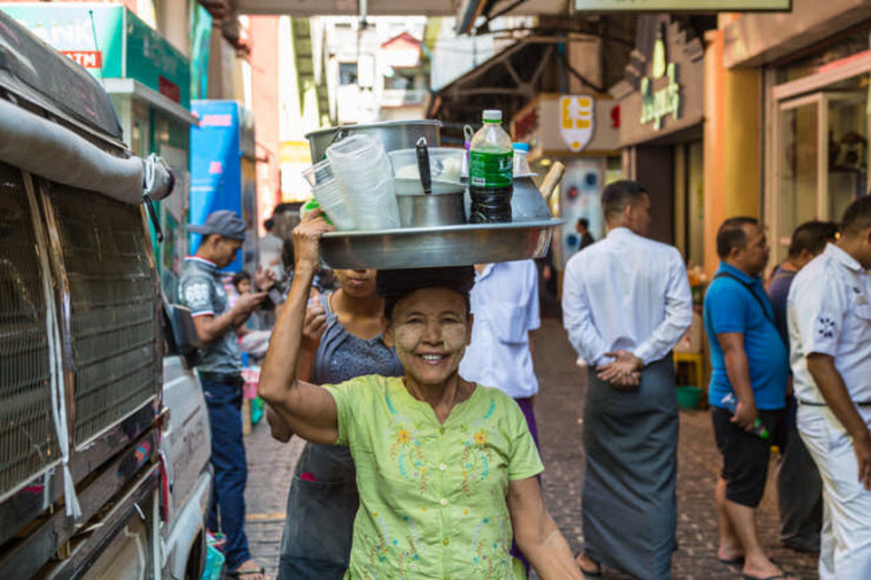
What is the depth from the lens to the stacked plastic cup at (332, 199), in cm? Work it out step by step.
Opposite edges: (324, 158), (353, 230)
True size across the view: about 18.4 cm
Size in pixels = sqrt((353 - 324)^2 + (230 - 158)^2) = 78 px
Focal length: about 920 px
Distance from the camera = focal length * true size / size in pixels = 920 * 18.4 / 78 = 217.0 cm
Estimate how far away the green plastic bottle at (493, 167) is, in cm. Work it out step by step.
Opposite edges: (490, 109), (490, 223)
True size across the view: about 27.2 cm
Size in pixels = 223 - 109 = 114 px
Distance from the camera = focal length * true size / size in pixels = 920 * 27.2 / 114 = 219.5 cm
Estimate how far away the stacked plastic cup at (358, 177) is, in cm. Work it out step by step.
Opposite edges: (349, 136), (386, 229)
True size across the view: about 23.2 cm
Size in pixels = sqrt((386 - 349)^2 + (229 - 136)^2) = 100 px
Distance from the camera = focal length * true size / size in pixels = 920 * 23.2 / 100 = 213.4 cm
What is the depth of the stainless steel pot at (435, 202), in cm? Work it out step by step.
Opposite edges: (397, 203), (464, 203)
True size across the view: about 15.8 cm
Size in pixels = 464 - 397 = 67 px
Distance from the camera = focal length * true size / size in pixels = 920 * 15.8 / 67 = 217.0 cm
